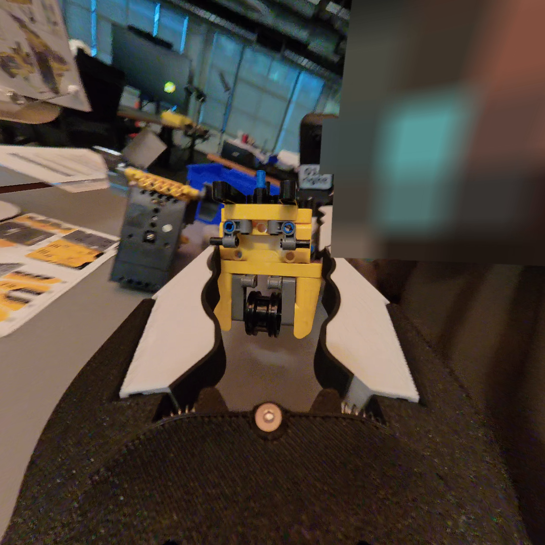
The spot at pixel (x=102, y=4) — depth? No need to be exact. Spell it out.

Four hundred fifty-six centimetres

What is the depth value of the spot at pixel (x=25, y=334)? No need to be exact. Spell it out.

Eighteen centimetres

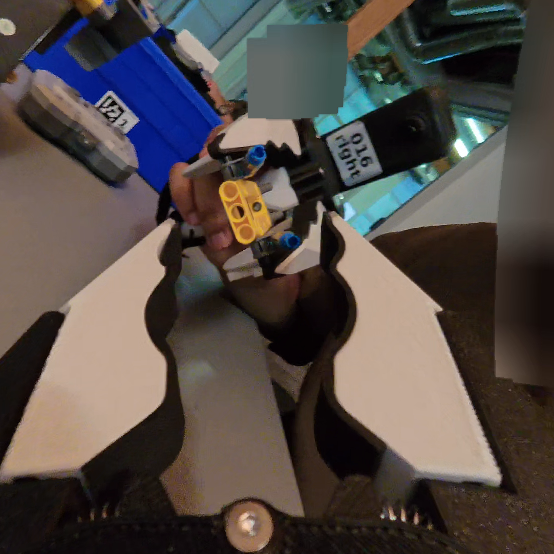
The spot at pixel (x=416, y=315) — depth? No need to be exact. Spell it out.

Nine centimetres

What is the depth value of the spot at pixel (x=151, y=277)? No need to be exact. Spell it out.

Ten centimetres

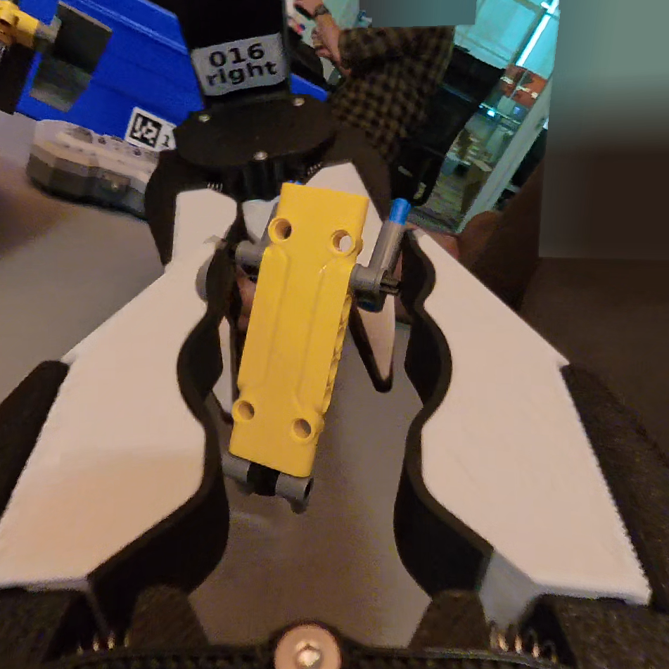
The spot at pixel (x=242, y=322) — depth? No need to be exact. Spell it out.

Twenty-one centimetres

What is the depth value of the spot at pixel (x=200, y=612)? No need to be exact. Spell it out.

Eighteen centimetres

